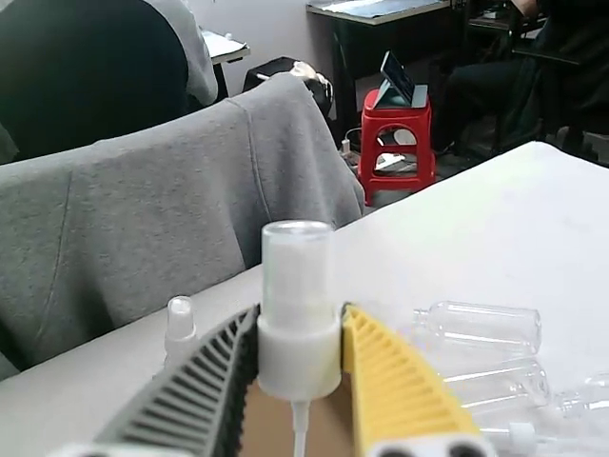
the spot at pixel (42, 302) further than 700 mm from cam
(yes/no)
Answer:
No
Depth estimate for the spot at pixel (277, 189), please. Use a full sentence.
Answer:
Looking through the camera, the spot at pixel (277, 189) is about 565 mm away.
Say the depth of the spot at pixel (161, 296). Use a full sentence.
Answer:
In this image, the depth of the spot at pixel (161, 296) is roughly 508 mm.
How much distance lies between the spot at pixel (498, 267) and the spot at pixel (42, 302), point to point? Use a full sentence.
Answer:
The segment joining the spot at pixel (498, 267) and the spot at pixel (42, 302) has a length of 511 mm.
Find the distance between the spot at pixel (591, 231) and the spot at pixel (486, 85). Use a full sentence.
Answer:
The vector from the spot at pixel (591, 231) to the spot at pixel (486, 85) has a length of 1125 mm.
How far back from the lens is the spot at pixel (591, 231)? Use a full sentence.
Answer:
The distance from the camera to the spot at pixel (591, 231) comes out to 484 mm.
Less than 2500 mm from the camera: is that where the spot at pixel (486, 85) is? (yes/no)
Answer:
Yes
